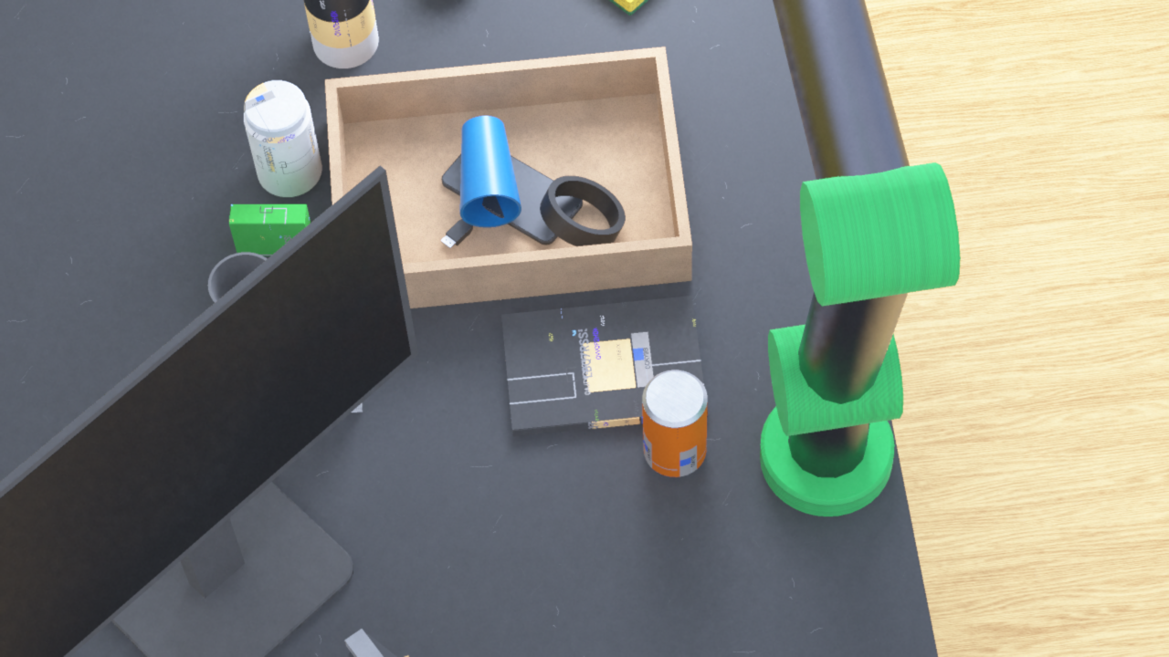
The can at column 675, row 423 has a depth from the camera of 2.70 meters.
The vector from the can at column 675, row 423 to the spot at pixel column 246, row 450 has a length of 0.44 meters.
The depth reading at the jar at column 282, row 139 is 2.89 meters.
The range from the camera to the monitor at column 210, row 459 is 2.53 meters.
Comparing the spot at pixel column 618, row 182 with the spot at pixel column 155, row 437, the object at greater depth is the spot at pixel column 618, row 182.
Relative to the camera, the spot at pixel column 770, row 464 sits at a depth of 2.77 meters.
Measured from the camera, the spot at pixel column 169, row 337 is 2.90 meters away.
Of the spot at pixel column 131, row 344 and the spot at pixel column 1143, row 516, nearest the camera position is the spot at pixel column 131, row 344.
